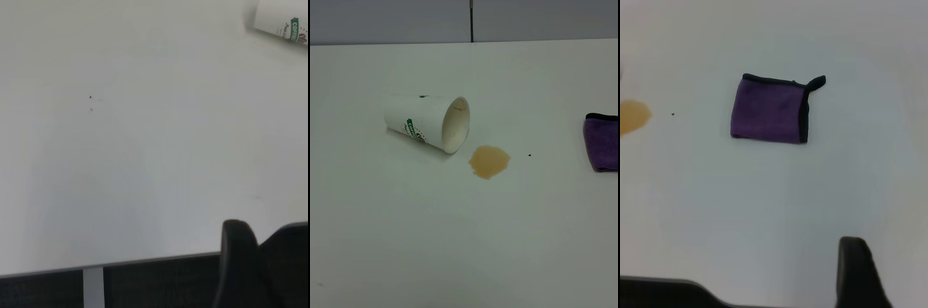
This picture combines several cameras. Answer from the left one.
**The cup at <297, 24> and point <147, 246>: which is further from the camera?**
The cup at <297, 24>.

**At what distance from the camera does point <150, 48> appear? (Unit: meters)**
About 0.601 meters.

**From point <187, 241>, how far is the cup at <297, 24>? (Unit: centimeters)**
About 33.6 centimeters.

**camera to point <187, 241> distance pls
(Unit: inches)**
About 18.7 inches.

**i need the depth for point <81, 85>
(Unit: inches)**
About 22.6 inches.

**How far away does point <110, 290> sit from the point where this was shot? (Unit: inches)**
About 49.2 inches.

